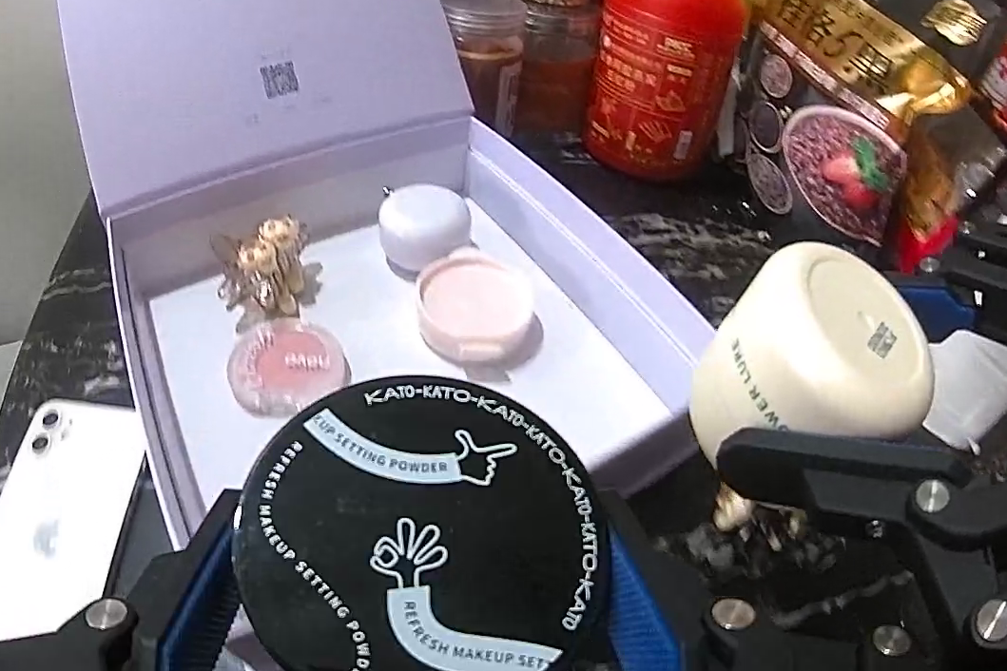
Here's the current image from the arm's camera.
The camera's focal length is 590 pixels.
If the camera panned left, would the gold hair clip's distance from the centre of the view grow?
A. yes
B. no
B
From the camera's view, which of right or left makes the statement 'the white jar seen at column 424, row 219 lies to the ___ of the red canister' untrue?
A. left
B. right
B
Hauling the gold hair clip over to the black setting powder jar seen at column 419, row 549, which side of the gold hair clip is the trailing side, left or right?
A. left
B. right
A
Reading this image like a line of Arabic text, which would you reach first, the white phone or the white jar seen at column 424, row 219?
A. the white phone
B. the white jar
B
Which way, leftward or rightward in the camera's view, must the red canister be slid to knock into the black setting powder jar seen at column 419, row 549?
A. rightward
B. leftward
B
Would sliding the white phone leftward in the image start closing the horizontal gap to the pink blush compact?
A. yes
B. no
B
